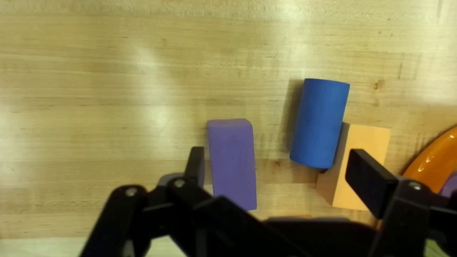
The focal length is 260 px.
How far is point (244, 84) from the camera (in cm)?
24.6
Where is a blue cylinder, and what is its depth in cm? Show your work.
Location: (324, 93)
Endpoints: (311, 166), (327, 80)
Span in pixels = √((327 − 311)² + (166 − 80)²) = 87 px
Real span ≈ 7.3 cm
Distance from the camera = focal length × real span ÷ span in pixels = 260 × 7.3 ÷ 87 = 21.8 cm
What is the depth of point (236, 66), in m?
0.242
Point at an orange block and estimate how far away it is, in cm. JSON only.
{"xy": [367, 137], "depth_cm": 22.3}
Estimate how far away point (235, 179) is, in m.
0.220
